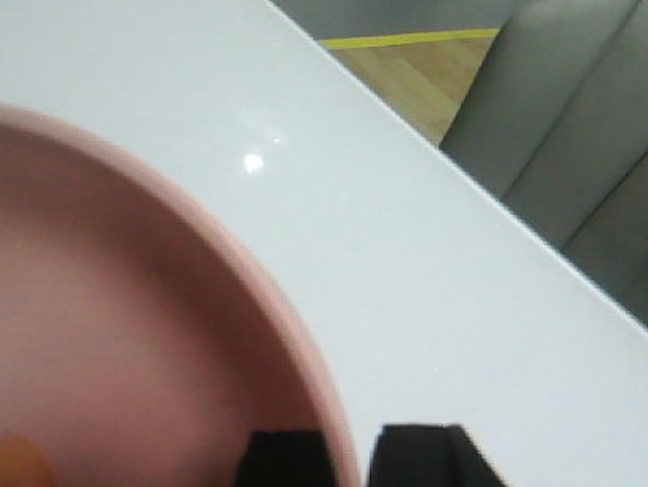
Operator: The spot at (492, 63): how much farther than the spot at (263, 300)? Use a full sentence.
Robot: The difference in camera distance, the spot at (492, 63) minus the spot at (263, 300), is 903 mm.
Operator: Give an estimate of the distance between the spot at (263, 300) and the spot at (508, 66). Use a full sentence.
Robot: The real-world distance between the spot at (263, 300) and the spot at (508, 66) is approximately 952 mm.
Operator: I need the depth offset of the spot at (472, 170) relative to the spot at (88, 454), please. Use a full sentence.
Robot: Subtracting the depth of the spot at (88, 454) from that of the spot at (472, 170) gives 932 mm.
